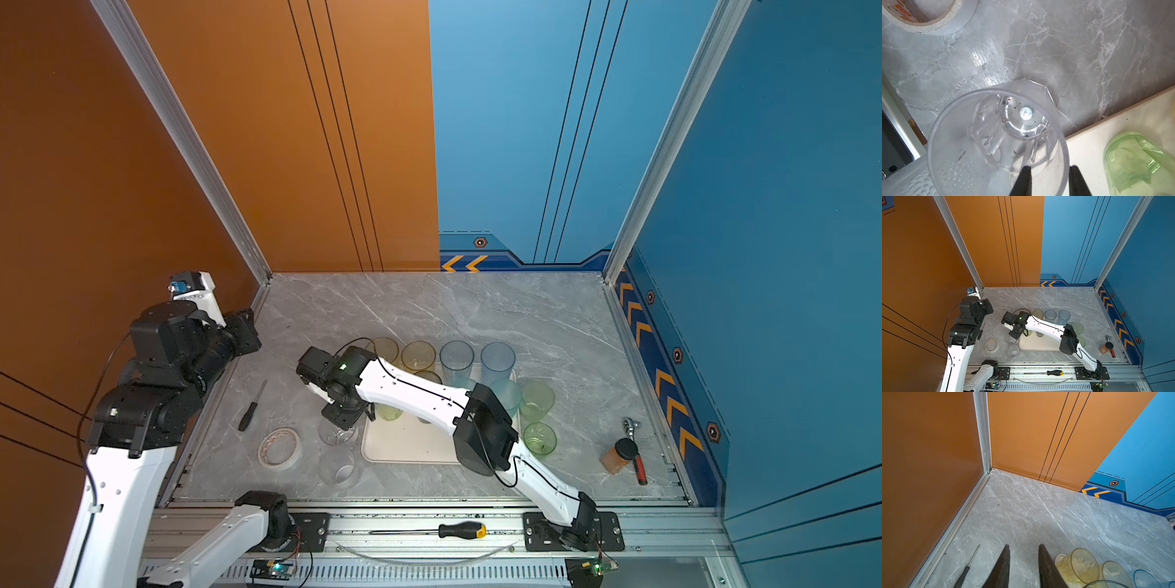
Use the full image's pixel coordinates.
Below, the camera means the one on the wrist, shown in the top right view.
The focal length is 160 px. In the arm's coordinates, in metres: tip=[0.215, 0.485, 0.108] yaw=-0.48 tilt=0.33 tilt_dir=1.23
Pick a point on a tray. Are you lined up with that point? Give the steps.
Tray: pixel (1088, 149)
Spot straight below the gripper: (1054, 117)
Error right in the picture: about 0.038 m
Error up in the picture: about -0.036 m
Picture right, in the arm's axes = (cos(yaw), sin(yaw)) = (cos(-0.48), sin(-0.48)) = (0.887, -0.462)
Picture up, in the arm's axes = (-sin(yaw), cos(yaw)) = (0.462, 0.887)
Move = error right * picture right + error up * picture up = 0.038 * (0.887, -0.462) + (-0.036) * (0.462, 0.887) = (0.017, -0.049) m
Goal = tip + move = (0.215, 0.485) + (0.017, -0.049) = (0.232, 0.436) m
Distance to move = sqrt(0.017^2 + (-0.049)^2) = 0.052 m
Lined up (within 0.02 m)? 0.052 >= 0.02, so no
